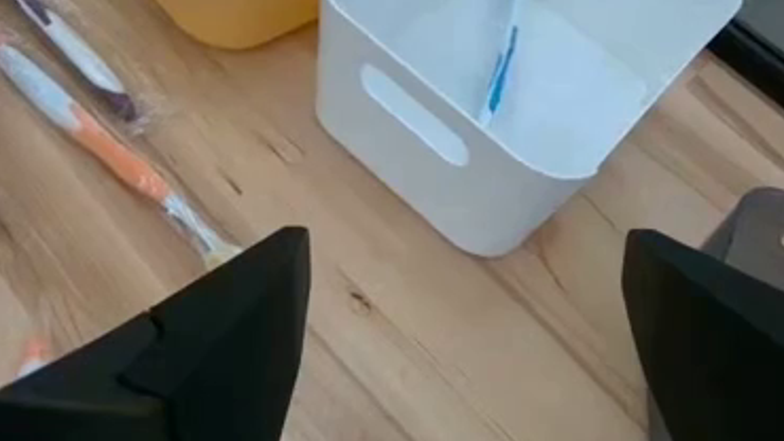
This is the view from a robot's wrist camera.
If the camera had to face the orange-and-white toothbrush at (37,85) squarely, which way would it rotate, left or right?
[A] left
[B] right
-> A
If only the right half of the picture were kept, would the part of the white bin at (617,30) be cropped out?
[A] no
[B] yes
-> A
